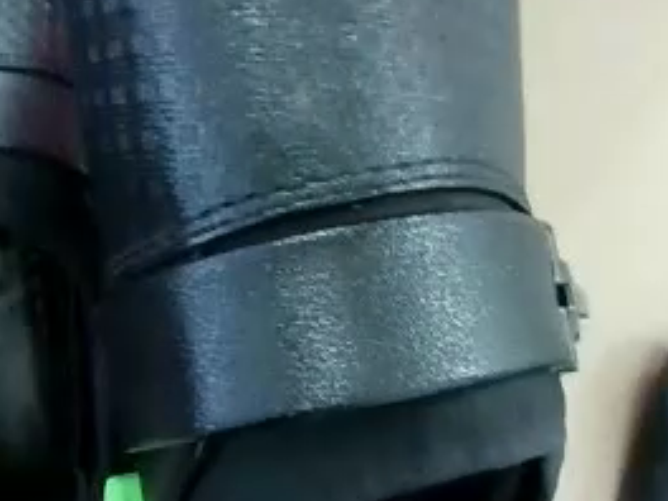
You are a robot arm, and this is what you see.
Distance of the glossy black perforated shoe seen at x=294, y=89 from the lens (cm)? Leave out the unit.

10.4

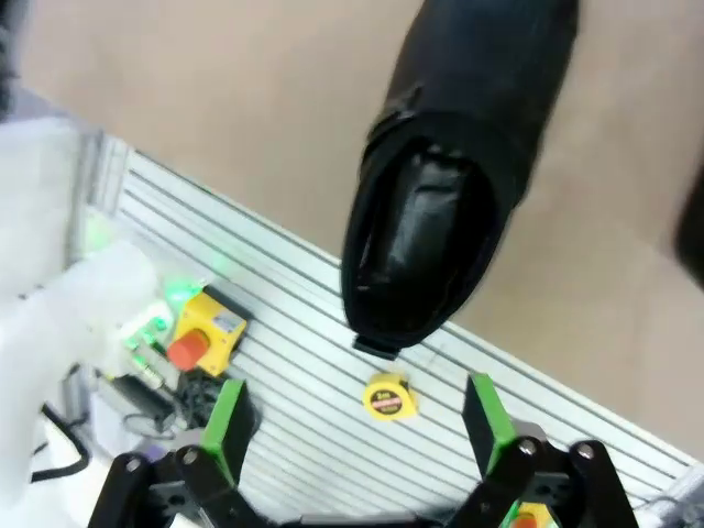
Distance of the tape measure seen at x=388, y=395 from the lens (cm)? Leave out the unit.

46.0

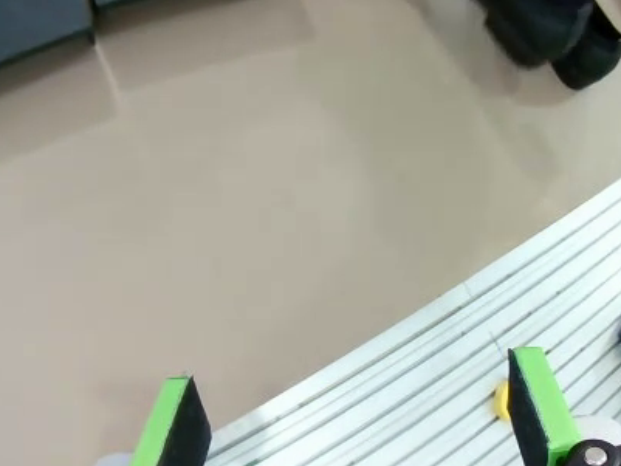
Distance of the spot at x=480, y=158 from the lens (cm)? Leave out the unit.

60.0

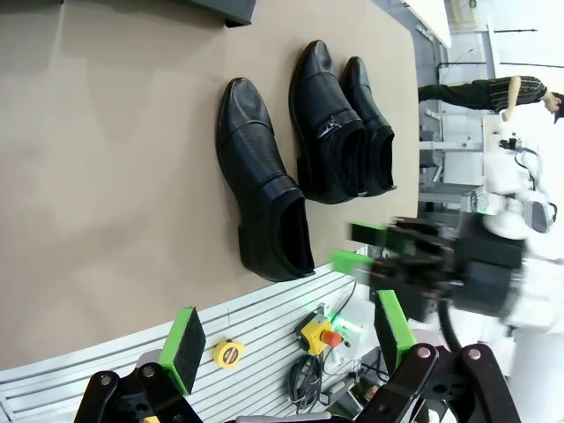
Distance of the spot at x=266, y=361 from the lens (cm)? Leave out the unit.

71.9

